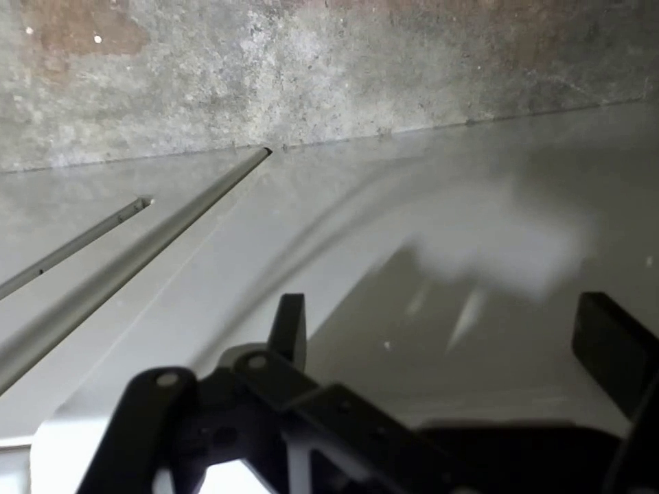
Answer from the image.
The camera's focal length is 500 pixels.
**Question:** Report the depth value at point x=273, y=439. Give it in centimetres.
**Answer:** 11.6 cm.

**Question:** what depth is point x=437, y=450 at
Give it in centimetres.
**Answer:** 7.7 cm.

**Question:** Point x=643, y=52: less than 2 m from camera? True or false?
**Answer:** True.

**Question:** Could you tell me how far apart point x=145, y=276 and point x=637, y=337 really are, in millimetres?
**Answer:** 306 mm.

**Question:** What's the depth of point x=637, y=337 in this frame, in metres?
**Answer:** 0.126 m.

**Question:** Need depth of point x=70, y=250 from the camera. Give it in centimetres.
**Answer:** 40.4 cm.

